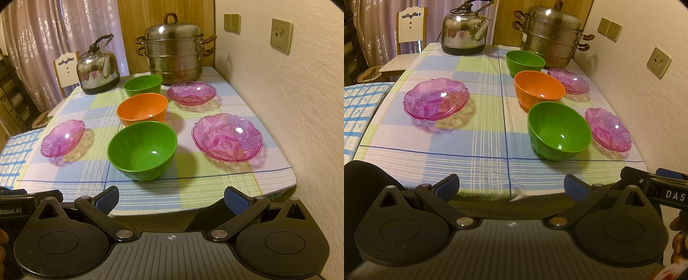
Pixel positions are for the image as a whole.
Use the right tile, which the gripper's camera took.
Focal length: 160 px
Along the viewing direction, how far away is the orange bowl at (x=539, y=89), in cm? About 49.0 centimetres
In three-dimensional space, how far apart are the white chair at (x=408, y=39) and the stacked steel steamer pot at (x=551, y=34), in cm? About 155.4 centimetres
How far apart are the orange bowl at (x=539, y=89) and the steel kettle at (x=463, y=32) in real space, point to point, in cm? About 42.4 centimetres
